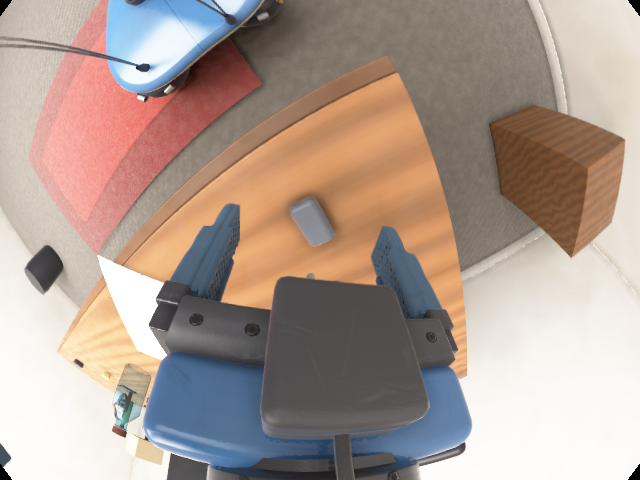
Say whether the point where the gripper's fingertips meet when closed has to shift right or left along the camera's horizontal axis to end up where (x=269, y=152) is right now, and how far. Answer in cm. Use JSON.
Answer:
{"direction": "left", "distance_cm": 3.2}

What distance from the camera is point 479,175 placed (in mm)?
928

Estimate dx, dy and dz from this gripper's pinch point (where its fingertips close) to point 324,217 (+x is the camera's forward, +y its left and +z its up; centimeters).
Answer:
(3.6, -1.1, 1.3)

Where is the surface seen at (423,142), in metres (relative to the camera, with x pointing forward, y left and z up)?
(0.166, -0.083, 0.078)

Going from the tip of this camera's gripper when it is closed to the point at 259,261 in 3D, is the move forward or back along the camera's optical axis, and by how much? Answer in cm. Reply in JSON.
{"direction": "forward", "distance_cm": 7.4}

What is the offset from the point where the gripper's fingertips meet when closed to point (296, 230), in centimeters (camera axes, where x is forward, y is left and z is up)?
(5.4, 1.4, 0.3)

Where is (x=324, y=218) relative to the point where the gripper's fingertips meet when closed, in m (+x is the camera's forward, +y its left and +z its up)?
(0.037, -0.011, 0.013)

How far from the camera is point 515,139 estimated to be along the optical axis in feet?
2.12

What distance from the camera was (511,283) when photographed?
1.03m

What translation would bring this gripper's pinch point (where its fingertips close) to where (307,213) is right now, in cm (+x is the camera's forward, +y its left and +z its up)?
(3.0, 0.3, 1.6)

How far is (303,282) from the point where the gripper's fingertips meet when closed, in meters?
0.10

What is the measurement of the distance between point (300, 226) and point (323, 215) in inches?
0.84

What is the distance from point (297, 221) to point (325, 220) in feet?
0.08

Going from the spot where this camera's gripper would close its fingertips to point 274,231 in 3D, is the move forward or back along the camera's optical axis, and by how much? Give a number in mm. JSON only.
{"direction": "forward", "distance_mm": 54}

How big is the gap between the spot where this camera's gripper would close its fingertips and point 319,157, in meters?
0.06

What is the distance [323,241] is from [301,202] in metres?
0.04

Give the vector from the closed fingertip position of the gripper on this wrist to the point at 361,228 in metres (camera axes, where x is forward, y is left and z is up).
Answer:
(0.054, -0.045, 0.005)

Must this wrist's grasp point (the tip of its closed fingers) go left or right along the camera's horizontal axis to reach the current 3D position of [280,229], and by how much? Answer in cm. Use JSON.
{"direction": "left", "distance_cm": 2.9}

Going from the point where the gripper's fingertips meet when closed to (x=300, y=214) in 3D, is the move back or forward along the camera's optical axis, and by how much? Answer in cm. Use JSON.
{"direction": "forward", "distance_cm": 3.1}

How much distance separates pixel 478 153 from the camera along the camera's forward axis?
0.86 meters
